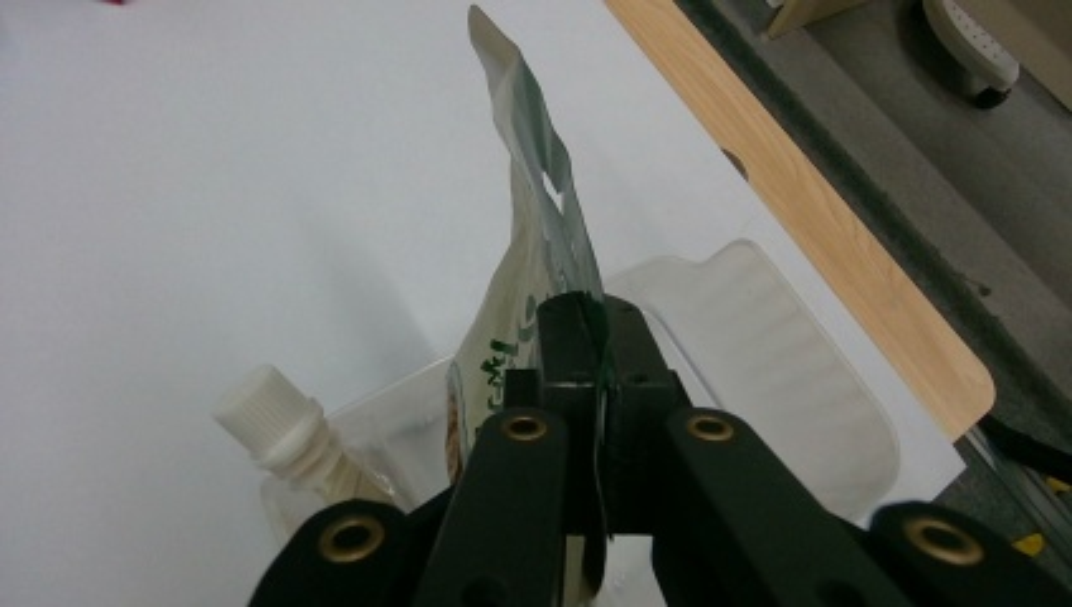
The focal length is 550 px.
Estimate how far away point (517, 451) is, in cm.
7.0
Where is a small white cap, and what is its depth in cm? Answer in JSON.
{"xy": [266, 410], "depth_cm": 12.3}
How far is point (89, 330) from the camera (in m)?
0.275
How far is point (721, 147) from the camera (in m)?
0.431
